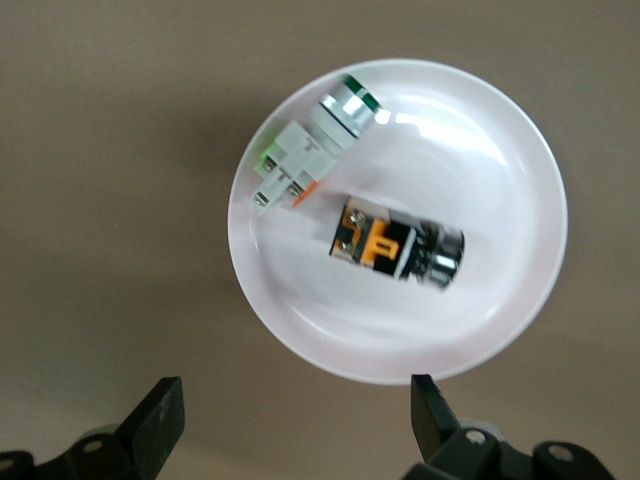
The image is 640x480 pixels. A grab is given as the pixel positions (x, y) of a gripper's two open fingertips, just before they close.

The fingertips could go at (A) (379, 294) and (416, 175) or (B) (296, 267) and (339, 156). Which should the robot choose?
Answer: A

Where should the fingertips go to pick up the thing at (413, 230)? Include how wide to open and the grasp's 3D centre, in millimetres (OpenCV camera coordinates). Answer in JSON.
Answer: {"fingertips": [[383, 278], [407, 192]], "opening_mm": 53, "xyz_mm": [42, -2, 224]}

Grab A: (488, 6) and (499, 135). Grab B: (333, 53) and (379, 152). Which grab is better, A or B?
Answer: B

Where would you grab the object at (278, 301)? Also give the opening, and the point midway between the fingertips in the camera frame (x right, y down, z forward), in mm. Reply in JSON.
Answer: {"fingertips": [[322, 56], [362, 175]], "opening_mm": 66, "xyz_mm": [11, -67, 210]}

